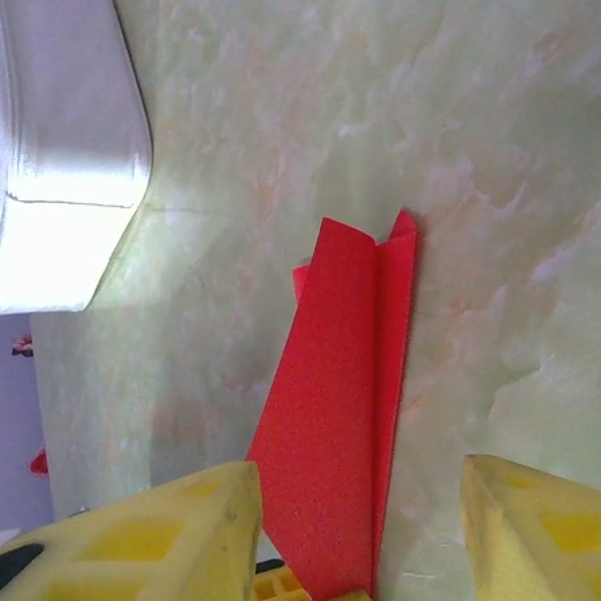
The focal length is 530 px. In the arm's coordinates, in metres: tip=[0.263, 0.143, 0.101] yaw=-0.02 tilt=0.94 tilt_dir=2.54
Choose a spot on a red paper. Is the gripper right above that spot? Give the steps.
Red paper: at (324, 438)
Spot straight below the gripper: (593, 403)
Gap right in the image ≈ -0.089 m
Gap up in the image ≈ -0.021 m
Image right, in the arm's axes = (cos(yaw), sin(yaw)) = (cos(-0.02), sin(-0.02)) = (1.000, -0.020)
Image up, in the arm's axes = (-sin(yaw), cos(yaw)) = (0.020, 1.000)
Move = gap right · image right + gap up · image up = -0.089 · (1.000, -0.020) + (-0.021) · (0.020, 1.000) = (-0.089, -0.019) m
Goal = tip + move = (0.263, 0.143) + (-0.089, -0.019) = (0.174, 0.124) m
Distance to move = √((-0.089)² + (-0.019)²) = 0.091 m
Lined up (within 0.02 m)? 0.091 ≥ 0.02, so no
